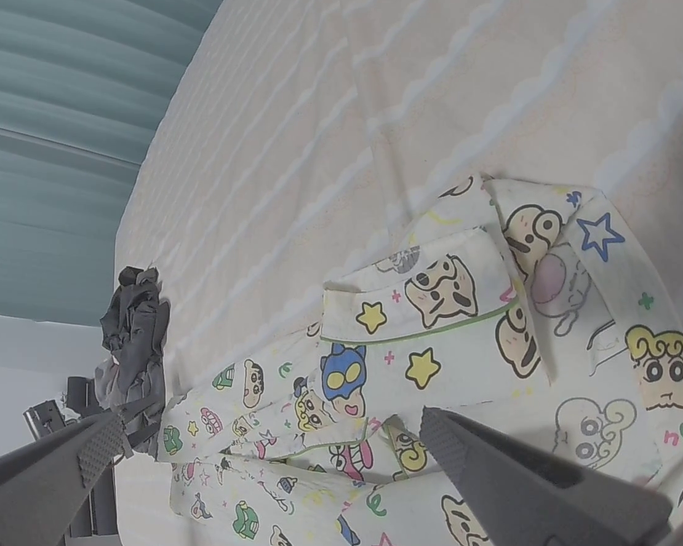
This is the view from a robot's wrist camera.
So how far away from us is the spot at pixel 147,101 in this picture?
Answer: ~120.8 cm.
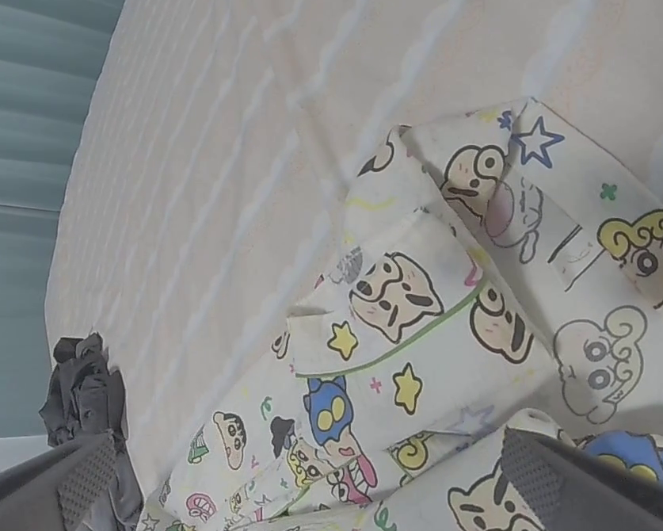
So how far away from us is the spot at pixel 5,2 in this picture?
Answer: ~94.7 cm.
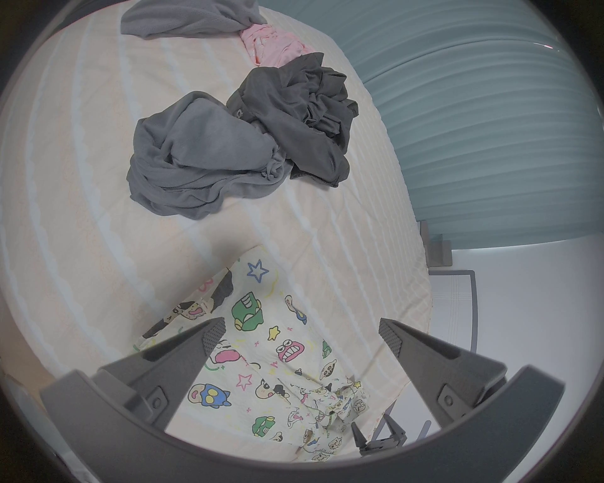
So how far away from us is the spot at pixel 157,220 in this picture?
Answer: ~13.6 cm.
